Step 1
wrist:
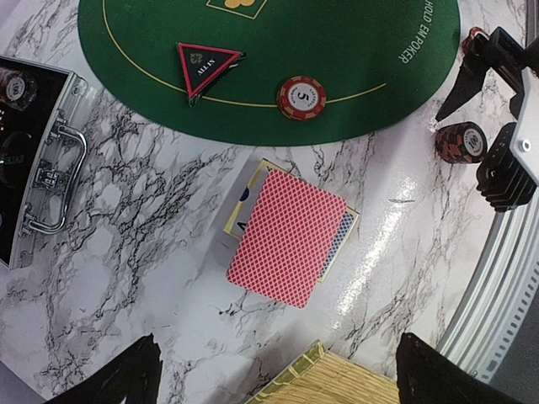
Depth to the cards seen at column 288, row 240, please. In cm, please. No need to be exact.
Estimated at 20 cm.
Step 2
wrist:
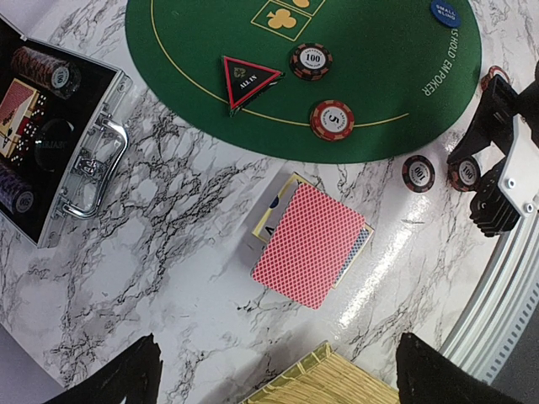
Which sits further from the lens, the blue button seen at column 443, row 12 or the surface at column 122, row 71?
That would be the blue button seen at column 443, row 12.
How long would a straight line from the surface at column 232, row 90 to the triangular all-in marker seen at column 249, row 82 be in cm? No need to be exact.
It's about 2 cm.
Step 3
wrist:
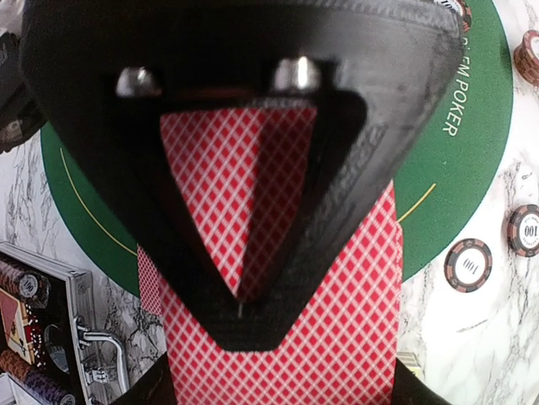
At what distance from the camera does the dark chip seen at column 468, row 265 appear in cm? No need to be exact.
Approximately 17 cm.
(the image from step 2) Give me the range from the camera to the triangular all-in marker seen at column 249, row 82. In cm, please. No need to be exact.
That's 26 cm.
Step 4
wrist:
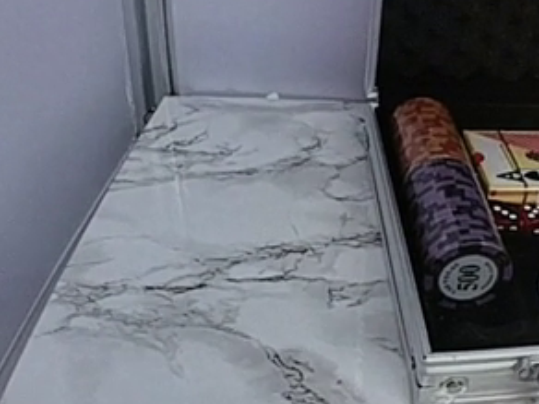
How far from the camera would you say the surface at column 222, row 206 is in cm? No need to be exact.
Roughly 36 cm from the viewpoint.
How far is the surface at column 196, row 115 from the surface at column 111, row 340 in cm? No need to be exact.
I get 21 cm.
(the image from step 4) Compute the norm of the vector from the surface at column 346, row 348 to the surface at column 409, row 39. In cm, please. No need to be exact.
approx 19 cm
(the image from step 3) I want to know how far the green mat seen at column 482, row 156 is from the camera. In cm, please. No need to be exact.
Its depth is about 17 cm.
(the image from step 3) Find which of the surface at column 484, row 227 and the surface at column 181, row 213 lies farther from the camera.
Probably the surface at column 484, row 227.
